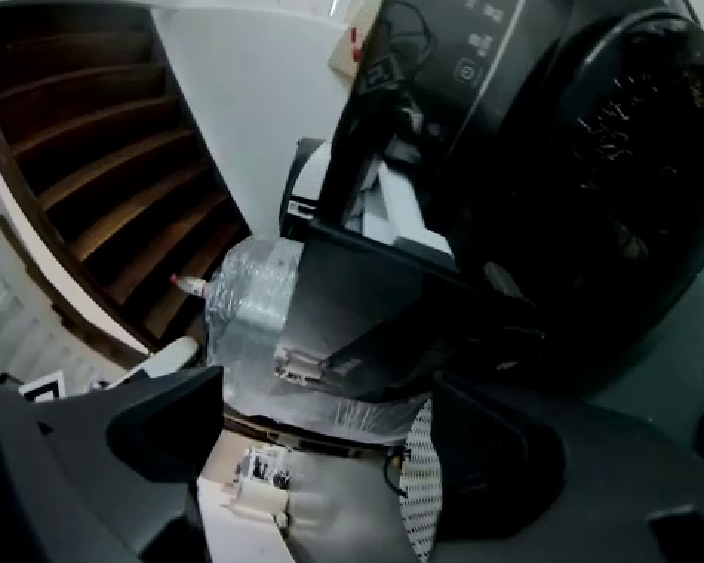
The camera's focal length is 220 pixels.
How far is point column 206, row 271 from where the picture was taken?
approximately 132.3cm
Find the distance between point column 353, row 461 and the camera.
approximately 164.9cm
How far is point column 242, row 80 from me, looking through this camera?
approximately 104.6cm
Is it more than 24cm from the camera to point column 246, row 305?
yes
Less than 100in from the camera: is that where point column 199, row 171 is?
yes
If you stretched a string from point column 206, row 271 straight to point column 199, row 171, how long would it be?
approximately 72.5cm
